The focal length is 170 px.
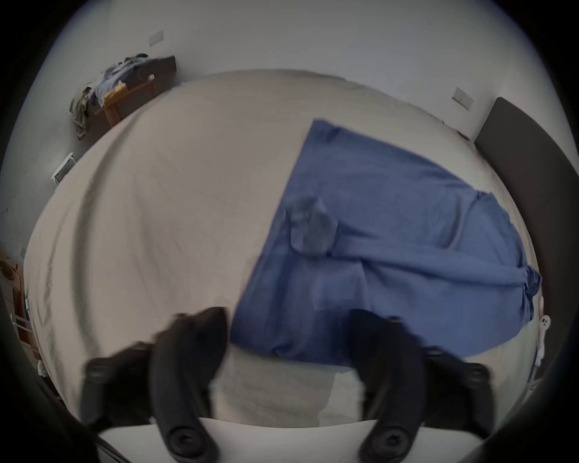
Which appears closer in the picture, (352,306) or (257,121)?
(352,306)

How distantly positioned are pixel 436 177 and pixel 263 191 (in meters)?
0.308

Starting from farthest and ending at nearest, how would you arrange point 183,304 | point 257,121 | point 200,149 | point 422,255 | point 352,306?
point 257,121, point 200,149, point 422,255, point 352,306, point 183,304

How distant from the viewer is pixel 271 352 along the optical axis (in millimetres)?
109

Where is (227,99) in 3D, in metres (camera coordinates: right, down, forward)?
(-0.167, -0.356, 0.352)

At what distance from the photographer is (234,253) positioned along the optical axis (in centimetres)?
13.3

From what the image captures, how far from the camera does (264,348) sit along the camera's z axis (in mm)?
109

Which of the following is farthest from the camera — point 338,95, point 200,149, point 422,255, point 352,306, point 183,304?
point 338,95

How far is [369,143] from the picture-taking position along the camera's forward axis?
25.3 centimetres

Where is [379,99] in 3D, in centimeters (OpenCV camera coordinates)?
(38.4, -56.8, 52.2)

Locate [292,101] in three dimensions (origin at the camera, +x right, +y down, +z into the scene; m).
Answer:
(0.006, -0.330, 0.350)

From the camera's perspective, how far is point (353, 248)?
13.9 centimetres

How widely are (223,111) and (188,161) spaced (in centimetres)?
19.7

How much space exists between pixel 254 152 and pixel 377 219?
0.171 metres

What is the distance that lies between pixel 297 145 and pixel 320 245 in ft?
0.528

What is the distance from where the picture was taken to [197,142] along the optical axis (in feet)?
0.737

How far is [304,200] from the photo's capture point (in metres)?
0.162

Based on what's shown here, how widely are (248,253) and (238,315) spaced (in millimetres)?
49

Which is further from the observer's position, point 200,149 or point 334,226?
point 200,149

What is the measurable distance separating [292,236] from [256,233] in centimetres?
3.1

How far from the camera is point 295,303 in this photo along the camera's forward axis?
12.6 centimetres

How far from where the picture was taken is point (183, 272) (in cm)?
12.0

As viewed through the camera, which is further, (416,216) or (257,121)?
(257,121)
